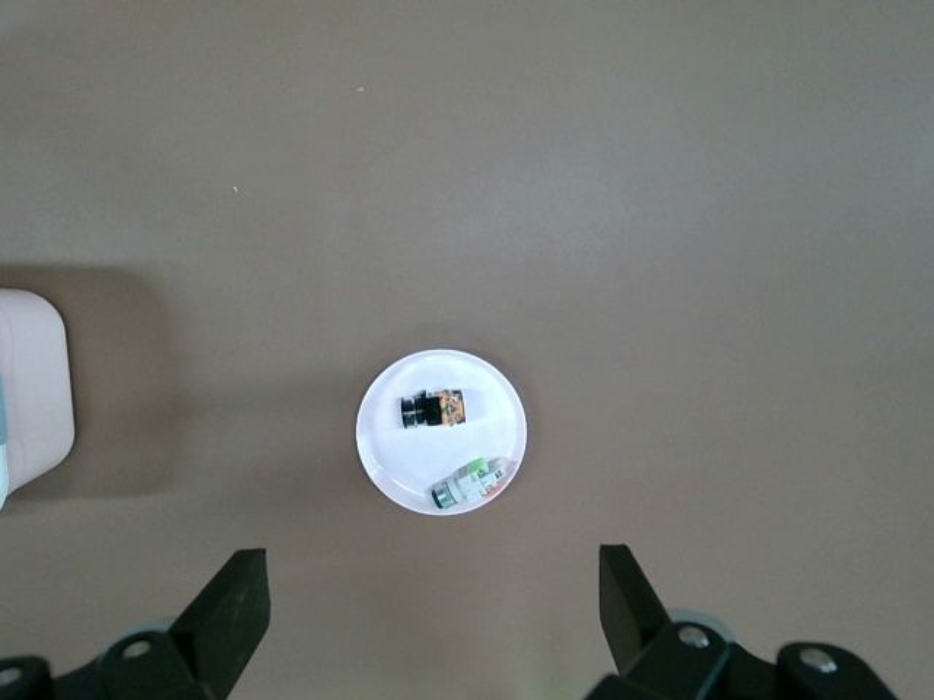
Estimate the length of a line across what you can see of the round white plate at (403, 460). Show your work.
Actual span: about 18.5 cm
Edges: (356, 431), (526, 431)
Apparent span = 526 - 356 = 170 px
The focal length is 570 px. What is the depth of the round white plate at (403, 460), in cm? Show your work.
Depth = focal length * actual span / apparent span = 570 * 18.5 / 170 = 62.0 cm
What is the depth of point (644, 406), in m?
0.631
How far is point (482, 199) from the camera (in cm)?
60.0
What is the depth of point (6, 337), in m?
0.493
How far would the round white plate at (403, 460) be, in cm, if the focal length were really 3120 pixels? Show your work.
Depth = focal length * actual span / apparent span = 3120 * 18.5 / 170 = 339.5 cm
